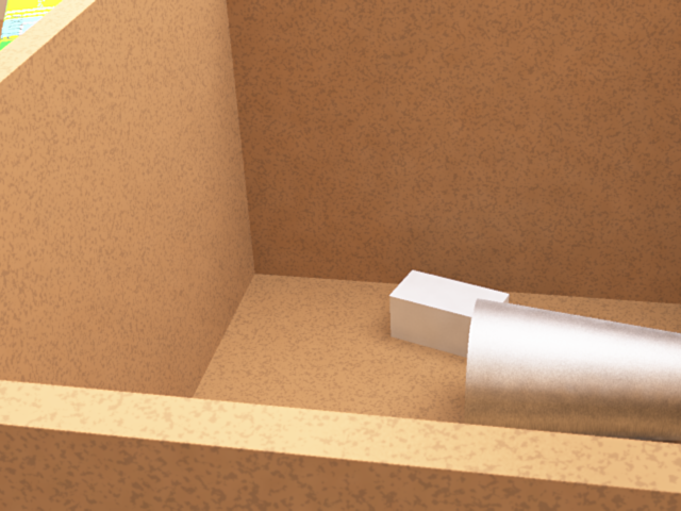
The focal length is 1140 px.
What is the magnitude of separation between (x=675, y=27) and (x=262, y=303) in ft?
0.87

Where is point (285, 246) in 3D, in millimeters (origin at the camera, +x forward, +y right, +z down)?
(652, -31, -5)

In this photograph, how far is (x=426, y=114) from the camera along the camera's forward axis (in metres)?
0.59

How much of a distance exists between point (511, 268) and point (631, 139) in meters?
0.10

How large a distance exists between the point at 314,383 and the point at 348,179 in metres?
0.12

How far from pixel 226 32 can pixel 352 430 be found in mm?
407

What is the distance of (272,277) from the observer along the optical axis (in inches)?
26.06

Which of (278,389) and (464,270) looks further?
(464,270)

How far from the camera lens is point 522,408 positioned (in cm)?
49.2

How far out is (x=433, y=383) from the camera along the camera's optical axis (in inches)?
22.41

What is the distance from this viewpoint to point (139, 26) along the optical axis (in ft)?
1.55

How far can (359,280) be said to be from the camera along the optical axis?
25.72 inches

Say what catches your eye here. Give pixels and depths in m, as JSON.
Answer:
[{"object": "cup", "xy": [578, 375], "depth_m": 0.487}, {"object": "block", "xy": [436, 311], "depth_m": 0.581}]

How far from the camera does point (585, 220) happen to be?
603 millimetres

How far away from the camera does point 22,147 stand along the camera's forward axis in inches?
14.96

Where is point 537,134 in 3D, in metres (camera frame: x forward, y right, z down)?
(0.583, 0.101, -0.062)
